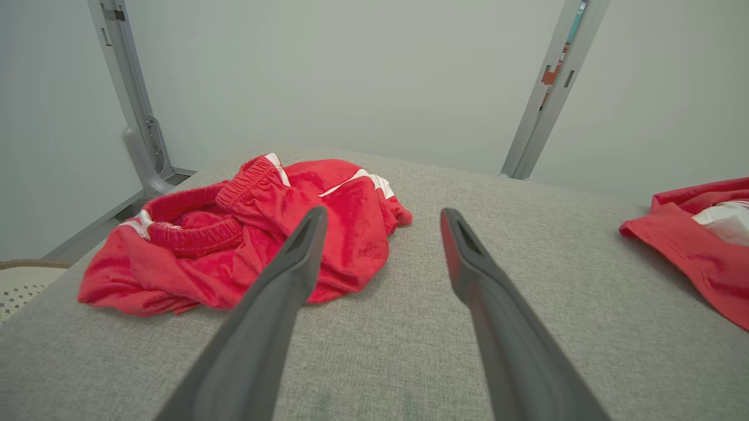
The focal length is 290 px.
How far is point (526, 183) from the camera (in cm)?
40.8
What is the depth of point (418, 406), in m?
0.16
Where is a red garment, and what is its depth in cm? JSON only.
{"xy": [183, 258], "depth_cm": 20.4}
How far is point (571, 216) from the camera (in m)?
0.33
